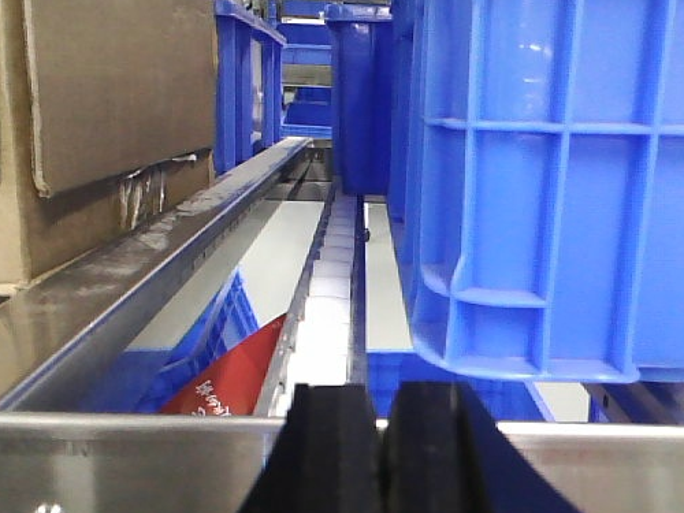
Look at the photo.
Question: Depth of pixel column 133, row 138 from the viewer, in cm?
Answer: 41.1

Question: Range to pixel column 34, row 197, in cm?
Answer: 31.2

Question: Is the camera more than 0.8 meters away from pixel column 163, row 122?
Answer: No

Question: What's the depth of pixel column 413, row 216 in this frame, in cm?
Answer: 28.8

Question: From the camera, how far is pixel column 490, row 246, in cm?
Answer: 22.7

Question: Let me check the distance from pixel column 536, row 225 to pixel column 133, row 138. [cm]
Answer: 27.4

